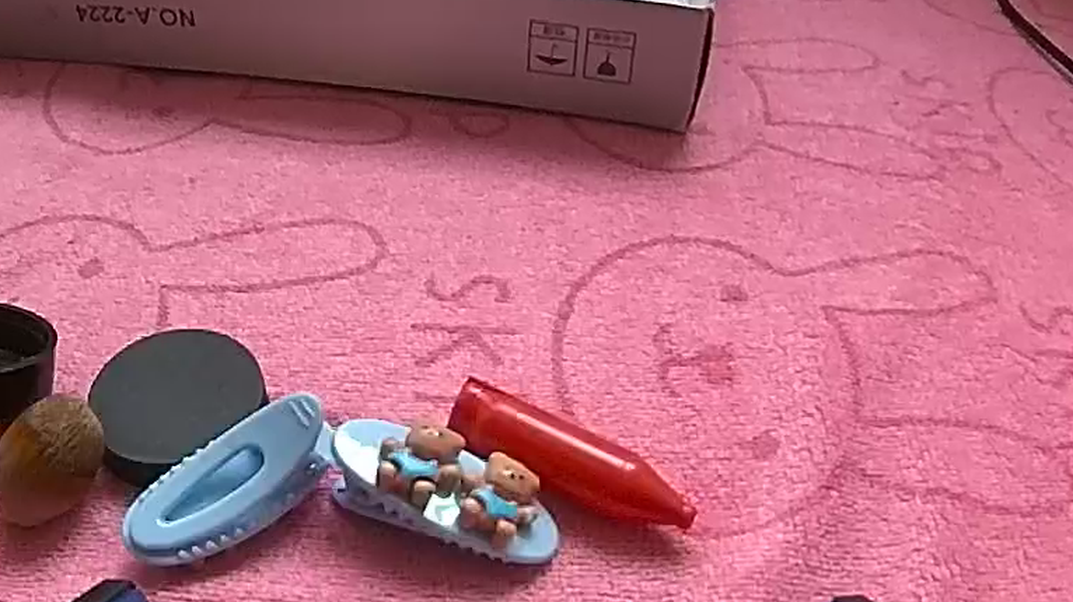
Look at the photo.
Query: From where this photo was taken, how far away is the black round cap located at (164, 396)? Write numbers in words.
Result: Seven inches.
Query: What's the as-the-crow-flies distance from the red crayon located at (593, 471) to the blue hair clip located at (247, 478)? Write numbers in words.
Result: Two inches.
